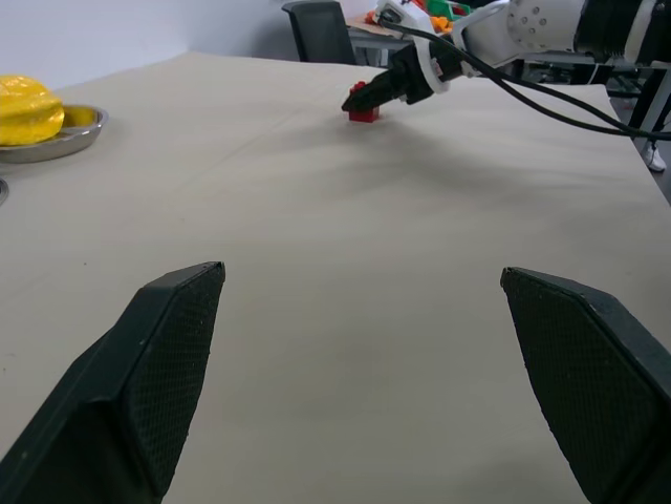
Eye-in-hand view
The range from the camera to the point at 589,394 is 0.068 metres.
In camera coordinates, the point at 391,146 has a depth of 0.451 metres.
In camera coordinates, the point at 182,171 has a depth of 0.413 metres.
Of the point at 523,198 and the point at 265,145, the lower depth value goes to the point at 523,198.
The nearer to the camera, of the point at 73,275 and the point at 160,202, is the point at 73,275.
